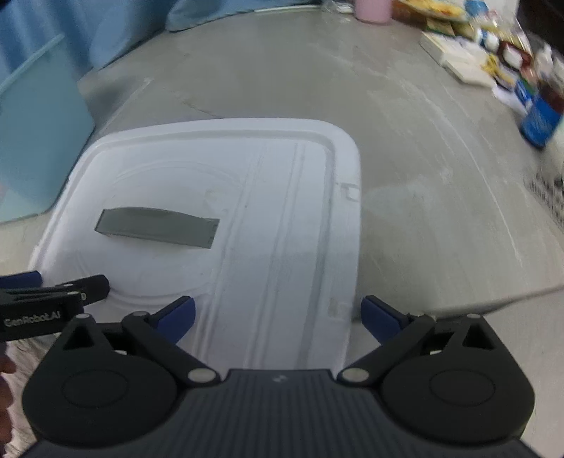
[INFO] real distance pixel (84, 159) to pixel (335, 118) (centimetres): 30
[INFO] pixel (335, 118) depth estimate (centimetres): 24
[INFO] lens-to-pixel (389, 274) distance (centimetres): 16
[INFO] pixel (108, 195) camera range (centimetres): 22
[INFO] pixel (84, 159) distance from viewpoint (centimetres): 25
